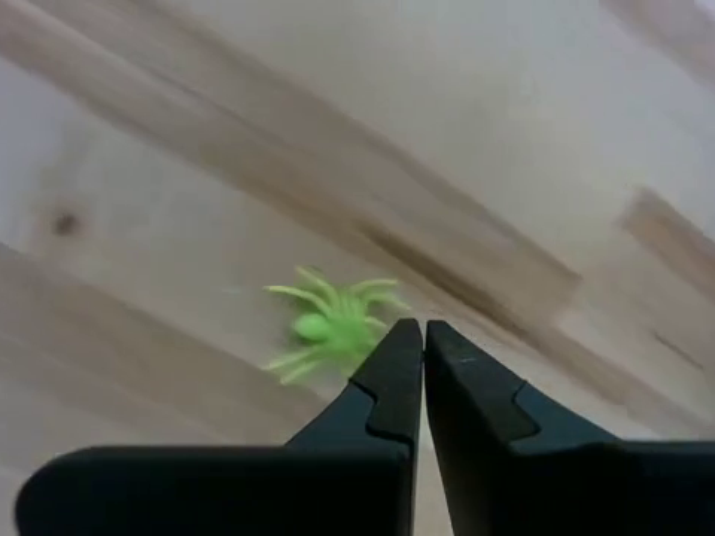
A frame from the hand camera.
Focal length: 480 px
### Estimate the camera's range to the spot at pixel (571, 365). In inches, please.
5.0 inches

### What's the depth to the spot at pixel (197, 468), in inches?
1.4 inches

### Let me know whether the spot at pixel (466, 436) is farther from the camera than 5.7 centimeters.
yes

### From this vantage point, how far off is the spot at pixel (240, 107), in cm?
10.4 centimeters

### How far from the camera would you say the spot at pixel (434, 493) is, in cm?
12.9 centimeters

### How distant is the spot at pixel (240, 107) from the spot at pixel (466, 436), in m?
0.079 meters

